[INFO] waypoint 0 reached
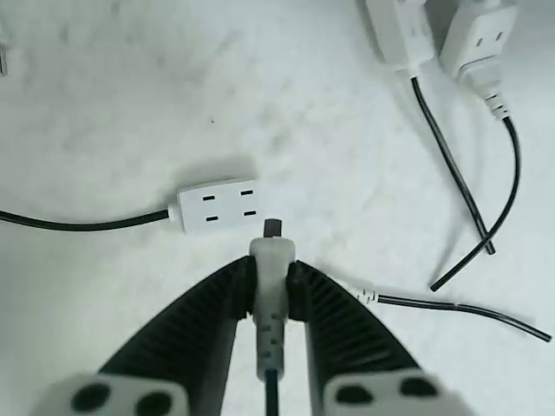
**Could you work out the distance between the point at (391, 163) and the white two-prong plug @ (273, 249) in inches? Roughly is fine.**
6 inches

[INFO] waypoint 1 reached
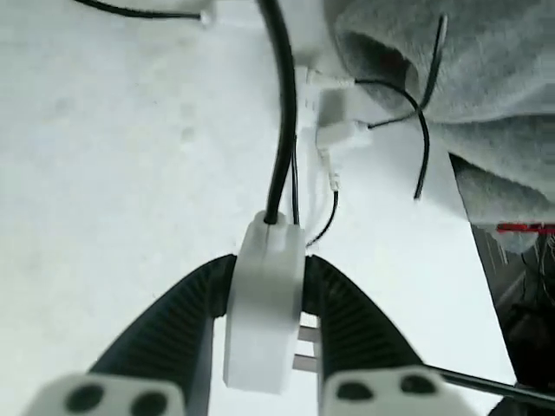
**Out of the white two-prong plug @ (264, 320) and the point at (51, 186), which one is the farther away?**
The point at (51, 186)

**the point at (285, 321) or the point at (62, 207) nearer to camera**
The point at (285, 321)

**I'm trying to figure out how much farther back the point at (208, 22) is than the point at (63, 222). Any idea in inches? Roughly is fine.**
2 inches

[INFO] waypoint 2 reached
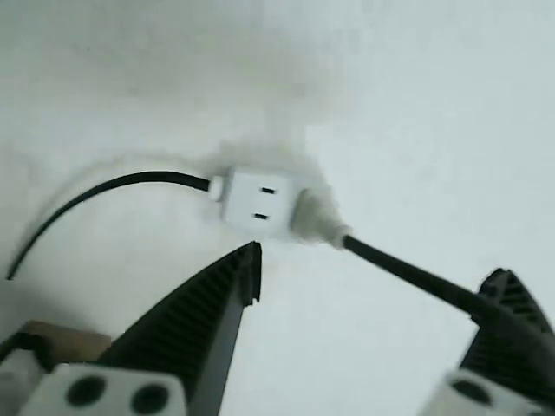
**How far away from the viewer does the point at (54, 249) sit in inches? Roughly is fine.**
8 inches

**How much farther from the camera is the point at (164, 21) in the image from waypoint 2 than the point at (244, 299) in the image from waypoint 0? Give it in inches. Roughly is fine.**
2 inches

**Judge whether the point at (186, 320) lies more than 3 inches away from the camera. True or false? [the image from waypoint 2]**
True

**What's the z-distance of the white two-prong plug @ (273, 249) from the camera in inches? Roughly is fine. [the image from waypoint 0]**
5 inches

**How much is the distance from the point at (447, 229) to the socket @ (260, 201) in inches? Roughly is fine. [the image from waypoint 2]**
4 inches

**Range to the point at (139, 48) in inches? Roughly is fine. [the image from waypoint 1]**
12 inches

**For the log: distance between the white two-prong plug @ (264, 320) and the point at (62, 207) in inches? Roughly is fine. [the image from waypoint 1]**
9 inches

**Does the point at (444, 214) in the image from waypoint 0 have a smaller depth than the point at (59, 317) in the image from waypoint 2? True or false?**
False

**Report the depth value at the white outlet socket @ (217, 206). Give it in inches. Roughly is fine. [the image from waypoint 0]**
10 inches

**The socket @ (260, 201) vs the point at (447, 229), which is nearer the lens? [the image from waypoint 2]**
The socket @ (260, 201)

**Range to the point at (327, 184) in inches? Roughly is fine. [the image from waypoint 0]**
10 inches

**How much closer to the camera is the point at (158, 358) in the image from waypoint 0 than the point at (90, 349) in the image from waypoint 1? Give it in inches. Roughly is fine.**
8 inches

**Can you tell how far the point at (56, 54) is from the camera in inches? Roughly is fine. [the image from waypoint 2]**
7 inches

